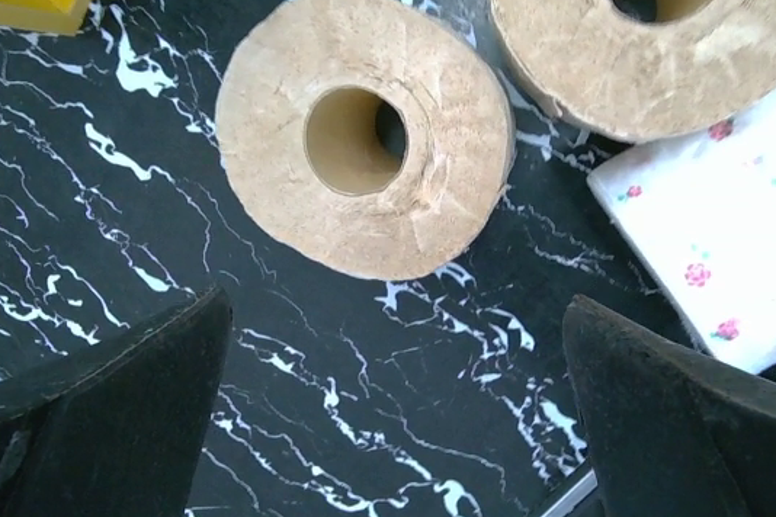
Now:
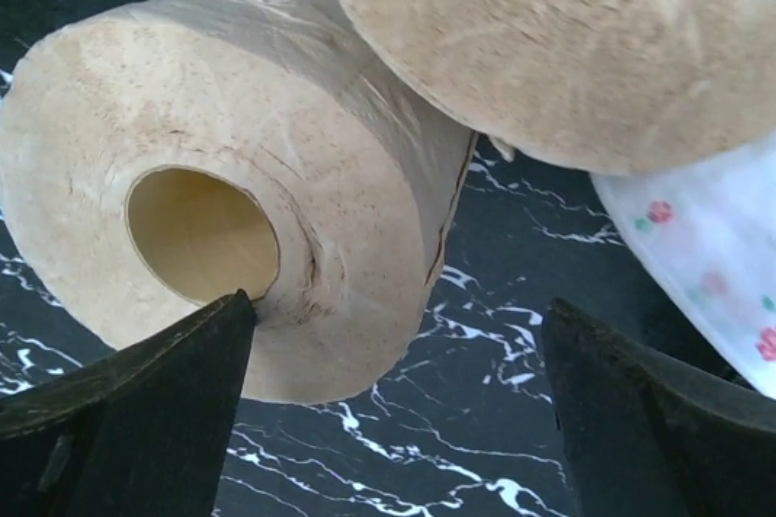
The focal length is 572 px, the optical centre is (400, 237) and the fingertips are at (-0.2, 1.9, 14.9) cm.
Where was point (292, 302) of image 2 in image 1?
[401, 197]
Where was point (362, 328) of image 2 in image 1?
[444, 222]
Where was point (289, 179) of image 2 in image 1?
[430, 107]
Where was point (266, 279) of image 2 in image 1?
[388, 178]
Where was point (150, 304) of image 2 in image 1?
[296, 184]
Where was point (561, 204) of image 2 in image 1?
[552, 229]
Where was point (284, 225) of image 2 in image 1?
[416, 138]
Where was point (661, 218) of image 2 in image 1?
[635, 194]
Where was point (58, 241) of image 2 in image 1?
[248, 126]
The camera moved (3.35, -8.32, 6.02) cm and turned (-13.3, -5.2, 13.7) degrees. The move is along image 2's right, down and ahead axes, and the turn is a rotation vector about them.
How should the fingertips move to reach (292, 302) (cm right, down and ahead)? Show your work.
Match in image 1: (401, 197)
Lens distortion: small
Without the rotation = (401, 197) rotated by (13.3, 5.2, -13.7) degrees = (428, 54)
Shift in y = 54 - 302 = -248 px
Pixels from centre = 54 - 237 = -183 px
Depth = (focal length * move down - pixels from centre * move ahead) / shift = (572 * (-8.32) - (-183) * 6.02) / (-248) = (-4759.04 - (-1101.66)) / (-248) = -3657.38 / (-248) = 14.7 cm
Right of the camera = (x - centre x) * depth / focal length = (292 - 400) * 14.7 / 572 = -2.8 cm
Down from the camera = (y - centre y) * depth / focal length = (302 - 237) * 14.7 / 572 = 1.7 cm
Offset = (right, down, depth) - fingertips = (-2.8, 1.7, 14.7) - (-0.2, 1.9, 14.9) = (-2.6, -0.2, -0.2) cm
Between the fingers? maybe
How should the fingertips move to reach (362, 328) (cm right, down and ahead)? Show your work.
Match in image 1: (444, 222)
Lens distortion: small
Without the rotation = (444, 222) rotated by (13.3, 5.2, -13.7) degrees = (478, 69)
Shift in y = 69 - 328 = -259 px
Pixels from centre = 69 - 237 = -168 px
Depth = (focal length * move down - pixels from centre * move ahead) / shift = (572 * (-8.32) - (-168) * 6.02) / (-259) = (-4759.04 - (-1011.36)) / (-259) = -3747.68 / (-259) = 14.5 cm
Right of the camera = (x - centre x) * depth / focal length = (362 - 400) * 14.5 / 572 = -1.0 cm
Down from the camera = (y - centre y) * depth / focal length = (328 - 237) * 14.5 / 572 = 2.3 cm
Offset = (right, down, depth) - fingertips = (-1.0, 2.3, 14.5) - (-0.2, 1.9, 14.9) = (-0.8, 0.4, -0.4) cm
Between the fingers? yes
